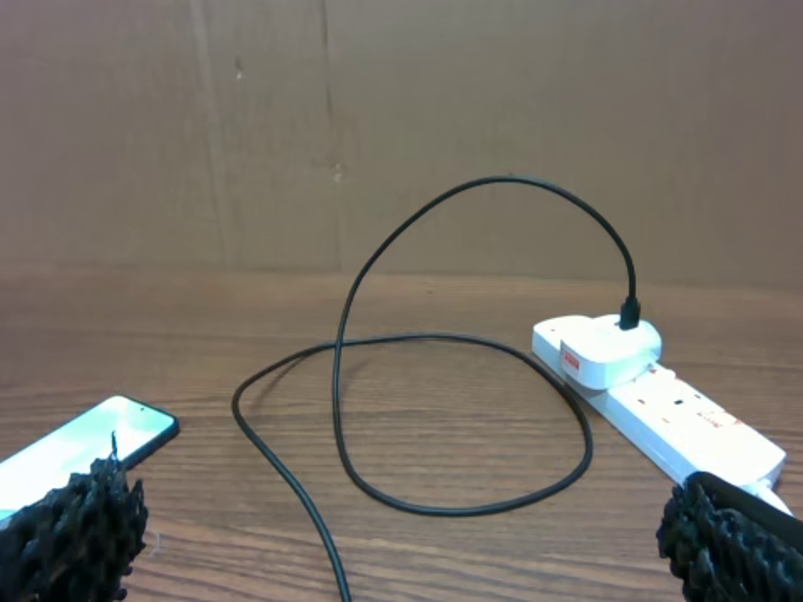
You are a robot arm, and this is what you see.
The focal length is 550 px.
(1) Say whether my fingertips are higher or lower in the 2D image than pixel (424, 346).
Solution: The fingertips are lower in the 2D image.
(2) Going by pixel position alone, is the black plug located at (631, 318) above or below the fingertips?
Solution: In the photo, the black plug located at (631, 318) is above the fingertips.
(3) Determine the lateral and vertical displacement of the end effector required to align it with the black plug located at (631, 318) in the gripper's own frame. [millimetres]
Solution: To line the gripper up with the black plug located at (631, 318) in its own frame, it should move 153 mm right and 104 mm down.
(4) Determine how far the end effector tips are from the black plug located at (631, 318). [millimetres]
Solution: Around 336 mm to the black plug located at (631, 318).
